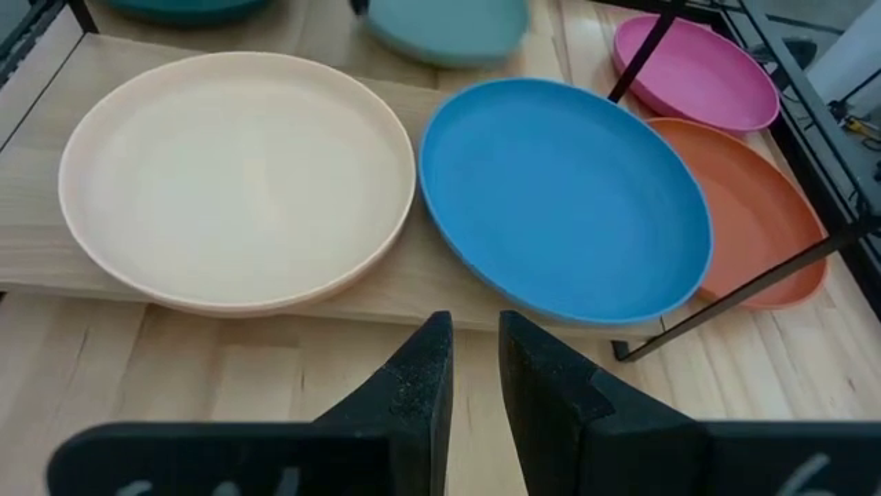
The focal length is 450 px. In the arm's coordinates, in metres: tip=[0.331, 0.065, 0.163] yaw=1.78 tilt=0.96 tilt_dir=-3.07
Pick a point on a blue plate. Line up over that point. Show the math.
Blue plate: at (565, 197)
Spot straight below the gripper: (397, 452)
Offset right in the picture ≈ 0.102 m
Offset up in the picture ≈ 0.157 m
Picture right, in the arm's axes = (cos(yaw), sin(yaw)) = (cos(1.78), sin(1.78)) = (-0.208, 0.978)
Picture up, in the arm's axes = (-sin(yaw), cos(yaw)) = (-0.978, -0.208)
Move = offset right × picture right + offset up × picture up = 0.102 × (-0.208, 0.978) + 0.157 × (-0.978, -0.208) = (-0.175, 0.067) m
Target = tip + move = (0.331, 0.065) + (-0.175, 0.067) = (0.156, 0.132) m
Length of the move = √((-0.175)² + 0.067²) = 0.187 m
Lined up before moving (within 0.02 m)? 0.187 ≥ 0.02, so no
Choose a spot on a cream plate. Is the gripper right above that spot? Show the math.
Cream plate: at (237, 177)
Spot straight below the gripper: (397, 452)
Offset right in the picture ≈ -0.112 m
Offset up in the picture ≈ 0.142 m
Picture right, in the arm's axes = (cos(yaw), sin(yaw)) = (cos(1.78), sin(1.78)) = (-0.208, 0.978)
Picture up, in the arm's axes = (-sin(yaw), cos(yaw)) = (-0.978, -0.208)
Move = offset right × picture right + offset up × picture up = -0.112 × (-0.208, 0.978) + 0.142 × (-0.978, -0.208) = (-0.116, -0.139) m
Target = tip + move = (0.331, 0.065) + (-0.116, -0.139) = (0.215, -0.074) m
Length of the move = √((-0.116)² + (-0.139)²) = 0.181 m
Lined up (within 0.02 m)? 0.181 ≥ 0.02, so no
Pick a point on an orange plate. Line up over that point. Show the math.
Orange plate: at (766, 225)
Spot straight below the gripper: (397, 452)
Offset right in the picture ≈ 0.324 m
Offset up in the picture ≈ 0.196 m
Picture right, in the arm's axes = (cos(yaw), sin(yaw)) = (cos(1.78), sin(1.78)) = (-0.208, 0.978)
Picture up, in the arm's axes = (-sin(yaw), cos(yaw)) = (-0.978, -0.208)
Move = offset right × picture right + offset up × picture up = 0.324 × (-0.208, 0.978) + 0.196 × (-0.978, -0.208) = (-0.259, 0.276) m
Target = tip + move = (0.331, 0.065) + (-0.259, 0.276) = (0.072, 0.341) m
Length of the move = √((-0.259)² + 0.276²) = 0.378 m
Lined up before moving (within 0.02 m)? 0.378 ≥ 0.02, so no
